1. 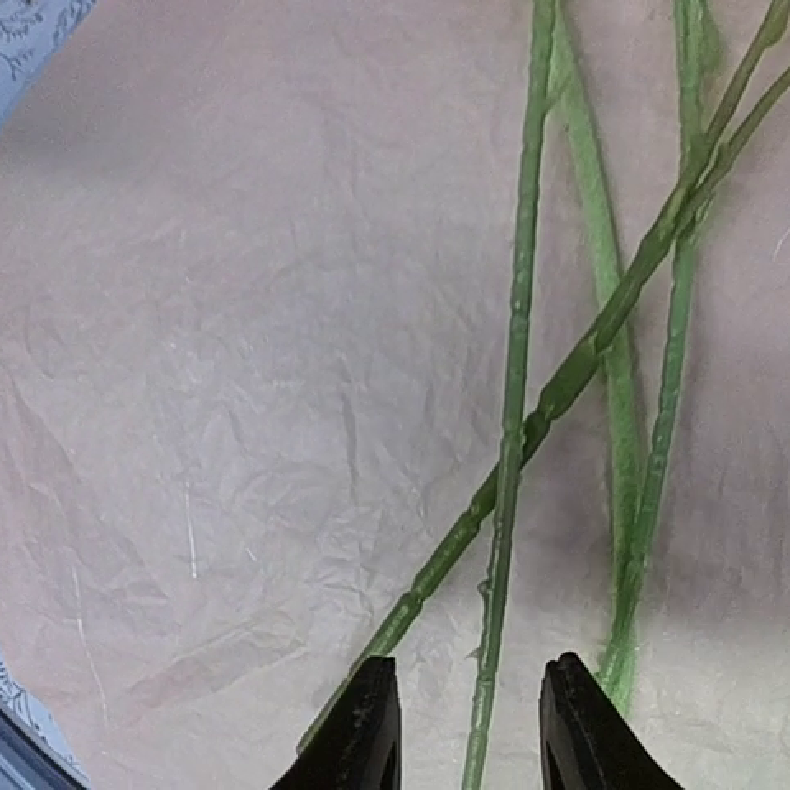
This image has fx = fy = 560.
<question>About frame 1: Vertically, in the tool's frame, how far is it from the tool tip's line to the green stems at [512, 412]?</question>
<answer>21 millimetres up</answer>
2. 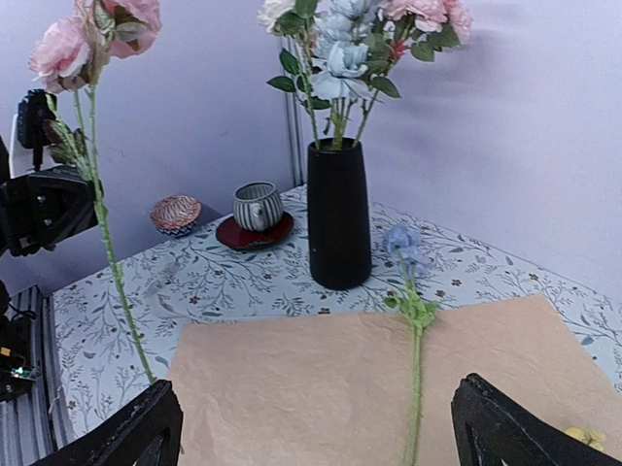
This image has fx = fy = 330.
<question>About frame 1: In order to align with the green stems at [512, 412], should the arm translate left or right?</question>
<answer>Right</answer>
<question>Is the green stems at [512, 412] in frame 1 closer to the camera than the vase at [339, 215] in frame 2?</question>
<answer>Yes</answer>
